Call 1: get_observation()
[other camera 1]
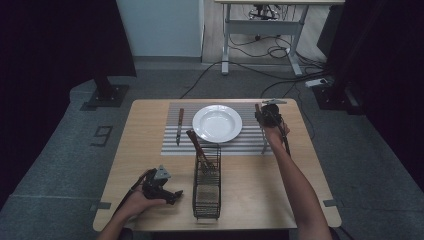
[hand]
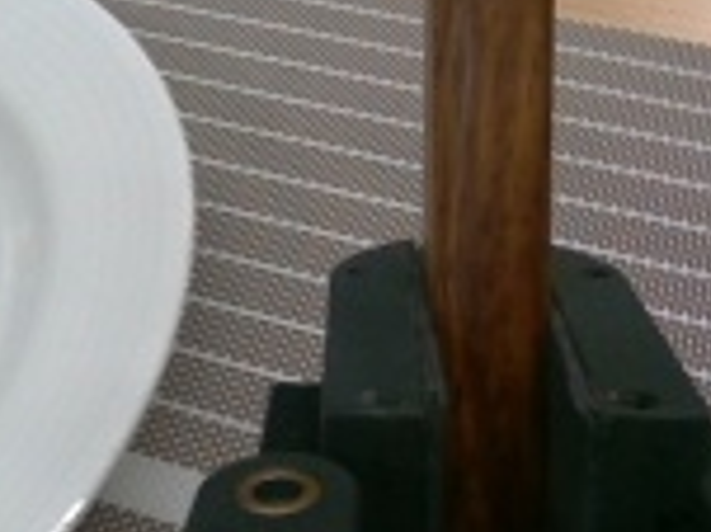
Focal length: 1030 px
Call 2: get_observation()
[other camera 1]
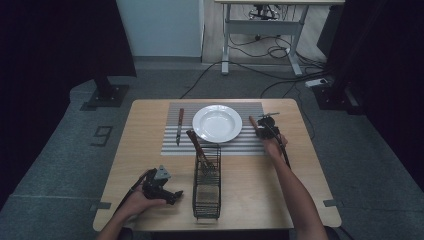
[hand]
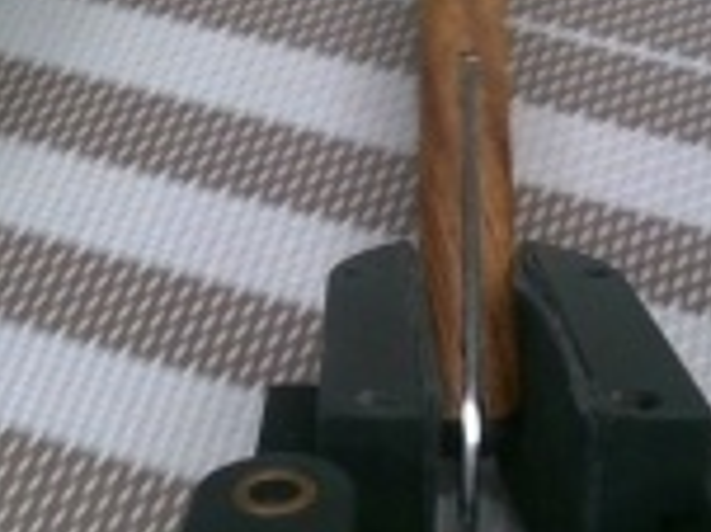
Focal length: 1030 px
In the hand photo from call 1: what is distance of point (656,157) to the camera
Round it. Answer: 24 centimeters
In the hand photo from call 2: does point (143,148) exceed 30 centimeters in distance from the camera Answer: no
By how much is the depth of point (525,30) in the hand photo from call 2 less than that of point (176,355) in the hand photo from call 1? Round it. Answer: 8 centimeters
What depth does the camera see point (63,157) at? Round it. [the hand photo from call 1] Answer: 21 centimeters
